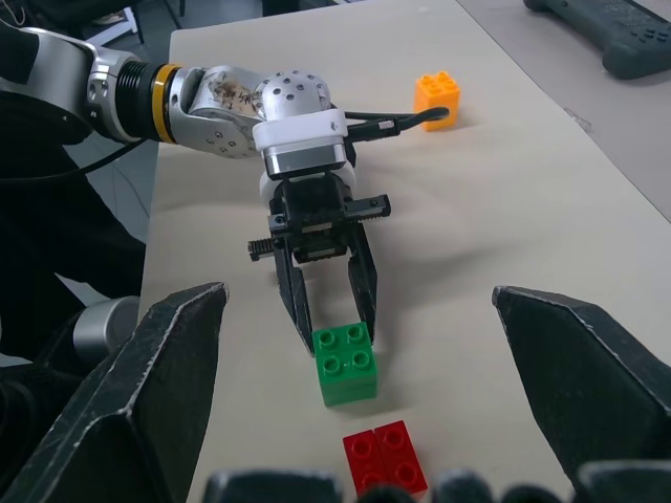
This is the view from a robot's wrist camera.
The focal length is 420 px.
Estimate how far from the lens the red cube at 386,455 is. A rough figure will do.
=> 190 millimetres.
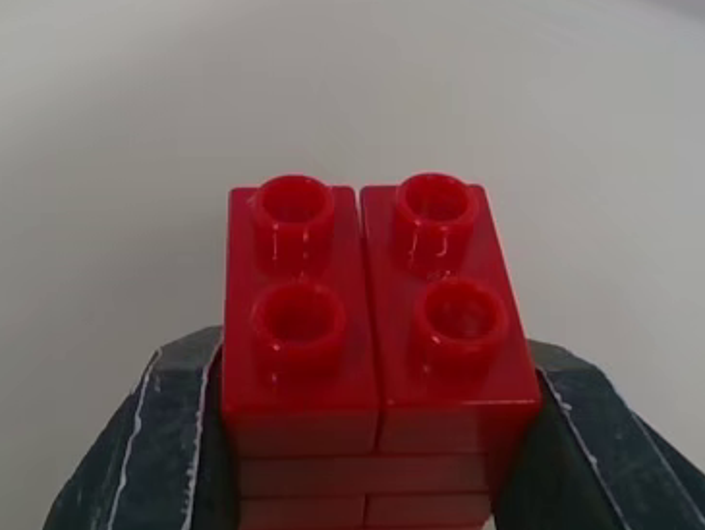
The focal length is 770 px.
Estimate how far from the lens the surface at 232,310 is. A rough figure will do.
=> 79 millimetres.
